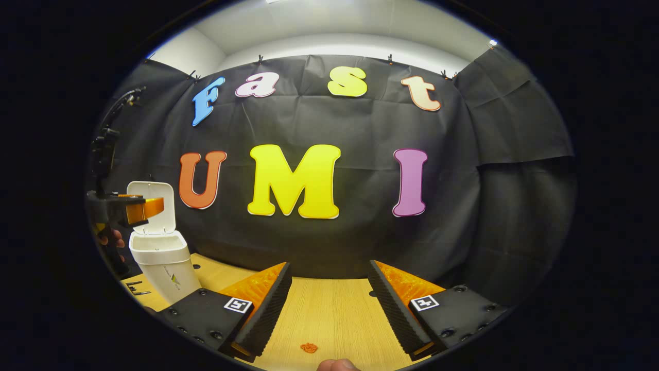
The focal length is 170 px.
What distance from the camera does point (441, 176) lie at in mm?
619

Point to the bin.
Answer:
(162,268)

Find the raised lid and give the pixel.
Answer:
(167,218)

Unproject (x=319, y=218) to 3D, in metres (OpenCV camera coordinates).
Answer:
(-0.046, 0.123, 0.617)

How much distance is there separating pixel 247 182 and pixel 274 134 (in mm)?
252

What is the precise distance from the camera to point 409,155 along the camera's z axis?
0.622m

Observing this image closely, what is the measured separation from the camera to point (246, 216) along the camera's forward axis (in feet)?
1.999

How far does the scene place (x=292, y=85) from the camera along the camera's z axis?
2.186 feet

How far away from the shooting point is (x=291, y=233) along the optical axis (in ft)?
2.020

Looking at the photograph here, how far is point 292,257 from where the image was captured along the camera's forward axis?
0.635m

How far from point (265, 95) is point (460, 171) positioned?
1.036 m

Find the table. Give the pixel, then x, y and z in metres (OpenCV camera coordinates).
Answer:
(329, 315), at (-0.006, 0.484, 0.410)

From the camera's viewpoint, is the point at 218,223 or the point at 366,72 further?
the point at 366,72

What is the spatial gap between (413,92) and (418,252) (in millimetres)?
932

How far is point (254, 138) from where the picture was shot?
626mm

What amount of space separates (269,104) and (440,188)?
0.898 meters

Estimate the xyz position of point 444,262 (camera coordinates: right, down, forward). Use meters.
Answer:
(0.563, 0.406, 0.609)

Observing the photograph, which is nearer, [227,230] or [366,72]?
[227,230]

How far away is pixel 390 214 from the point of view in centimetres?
62.1
